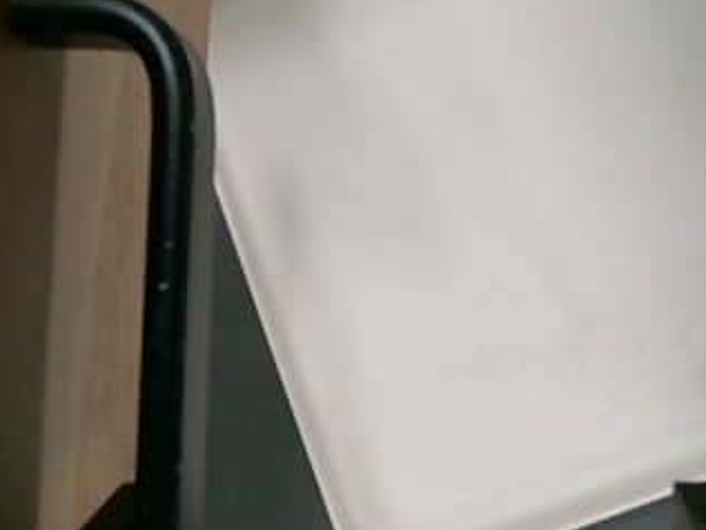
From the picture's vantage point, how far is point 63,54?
179 mm

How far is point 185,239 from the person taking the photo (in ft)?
0.462

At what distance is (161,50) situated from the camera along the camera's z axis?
147 mm

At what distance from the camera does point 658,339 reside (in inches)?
14.73

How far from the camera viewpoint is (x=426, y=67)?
39.2 cm

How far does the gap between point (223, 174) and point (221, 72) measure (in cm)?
4.8

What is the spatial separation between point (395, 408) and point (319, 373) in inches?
1.50

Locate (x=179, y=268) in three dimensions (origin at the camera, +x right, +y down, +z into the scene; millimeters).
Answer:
(-27, 0, 139)

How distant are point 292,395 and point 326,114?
0.425 feet

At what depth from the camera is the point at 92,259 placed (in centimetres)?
19.3

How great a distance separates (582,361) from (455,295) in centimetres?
6.5

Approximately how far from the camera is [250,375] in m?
0.408

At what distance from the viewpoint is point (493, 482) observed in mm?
388

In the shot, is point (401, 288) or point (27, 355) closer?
point (27, 355)

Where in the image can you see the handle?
(170, 295)

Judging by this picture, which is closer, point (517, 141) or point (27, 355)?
point (27, 355)

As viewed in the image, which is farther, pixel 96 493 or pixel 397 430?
pixel 397 430

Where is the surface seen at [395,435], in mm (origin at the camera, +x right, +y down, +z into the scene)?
(20, 77, 396)
